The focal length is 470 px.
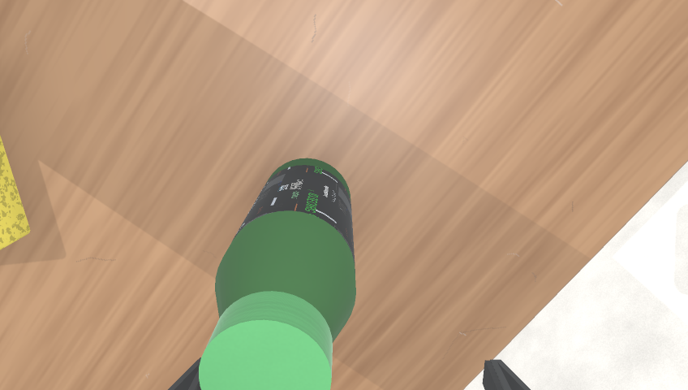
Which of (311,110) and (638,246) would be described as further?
(638,246)

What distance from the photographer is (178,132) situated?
225mm

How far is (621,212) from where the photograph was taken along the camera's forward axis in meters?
0.237

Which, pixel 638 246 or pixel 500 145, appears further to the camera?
pixel 638 246

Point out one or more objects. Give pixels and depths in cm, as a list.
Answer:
- bottle (285, 285): 12.0 cm

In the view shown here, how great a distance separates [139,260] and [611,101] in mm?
244

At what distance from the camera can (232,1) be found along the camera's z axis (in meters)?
0.208

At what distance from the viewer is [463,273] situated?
0.809ft

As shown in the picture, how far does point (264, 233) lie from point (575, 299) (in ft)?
0.881

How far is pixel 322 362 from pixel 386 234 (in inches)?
5.43

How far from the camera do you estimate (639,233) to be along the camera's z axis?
31.3cm

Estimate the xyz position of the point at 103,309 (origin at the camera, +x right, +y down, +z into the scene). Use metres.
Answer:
(-0.128, 0.061, 0.252)

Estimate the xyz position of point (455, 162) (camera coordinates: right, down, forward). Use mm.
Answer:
(54, -16, 230)

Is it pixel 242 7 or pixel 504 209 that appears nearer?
pixel 242 7

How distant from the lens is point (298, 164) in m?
0.216

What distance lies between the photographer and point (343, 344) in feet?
0.848

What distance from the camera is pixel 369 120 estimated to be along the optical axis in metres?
0.224

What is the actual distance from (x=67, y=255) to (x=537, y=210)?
24.0 centimetres
